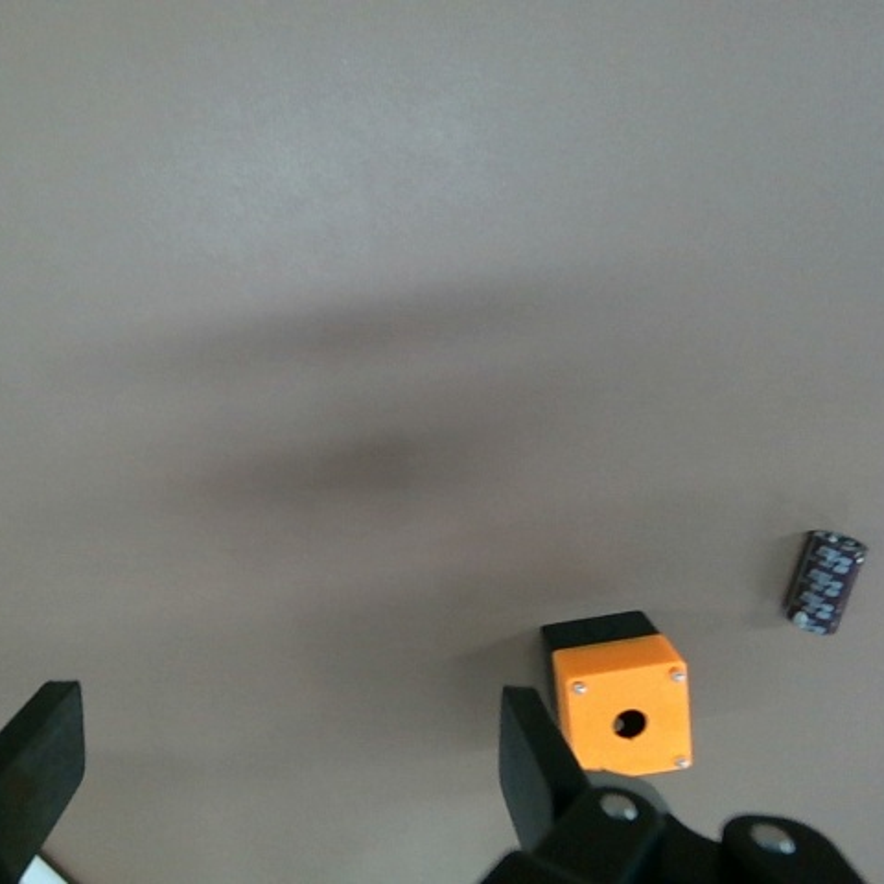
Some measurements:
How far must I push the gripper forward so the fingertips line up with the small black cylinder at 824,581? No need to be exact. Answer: 28 cm
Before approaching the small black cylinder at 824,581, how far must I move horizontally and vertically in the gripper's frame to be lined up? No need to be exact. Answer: right: 32 cm, down: 6 cm
